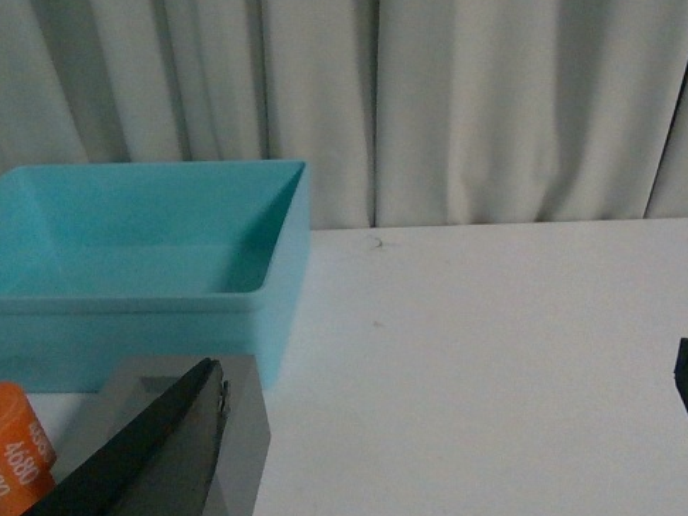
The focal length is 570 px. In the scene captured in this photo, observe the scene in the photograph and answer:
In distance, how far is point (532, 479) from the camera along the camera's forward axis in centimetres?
37.5

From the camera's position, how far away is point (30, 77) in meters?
0.563

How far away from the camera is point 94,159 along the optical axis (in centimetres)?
62.8

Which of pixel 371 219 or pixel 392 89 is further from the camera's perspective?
pixel 371 219

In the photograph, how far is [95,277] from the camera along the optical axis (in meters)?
0.600

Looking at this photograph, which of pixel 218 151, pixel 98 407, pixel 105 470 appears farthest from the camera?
pixel 218 151

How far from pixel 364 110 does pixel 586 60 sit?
0.747ft

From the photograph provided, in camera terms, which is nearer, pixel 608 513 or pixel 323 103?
pixel 608 513

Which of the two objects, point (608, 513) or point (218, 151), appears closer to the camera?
point (608, 513)

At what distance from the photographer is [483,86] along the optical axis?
559mm

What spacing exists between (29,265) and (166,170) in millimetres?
178

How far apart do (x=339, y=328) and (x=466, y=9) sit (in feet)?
1.041

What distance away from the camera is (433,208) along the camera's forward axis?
0.642 metres

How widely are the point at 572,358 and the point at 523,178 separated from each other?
23.3cm

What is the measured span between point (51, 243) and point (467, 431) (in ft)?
1.621

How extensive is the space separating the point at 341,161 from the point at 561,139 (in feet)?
0.790

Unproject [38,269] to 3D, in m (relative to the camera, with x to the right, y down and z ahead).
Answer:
(-0.323, 0.011, 0.618)

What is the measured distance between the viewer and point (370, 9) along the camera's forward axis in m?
0.523

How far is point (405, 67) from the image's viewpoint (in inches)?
21.21

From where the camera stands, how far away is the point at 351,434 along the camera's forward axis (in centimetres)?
41.6

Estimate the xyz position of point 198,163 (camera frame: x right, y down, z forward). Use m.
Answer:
(-0.147, -0.097, 0.582)

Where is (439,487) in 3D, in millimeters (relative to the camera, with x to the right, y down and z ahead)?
(64, 153, 376)

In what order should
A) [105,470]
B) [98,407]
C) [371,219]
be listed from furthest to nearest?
[371,219], [98,407], [105,470]
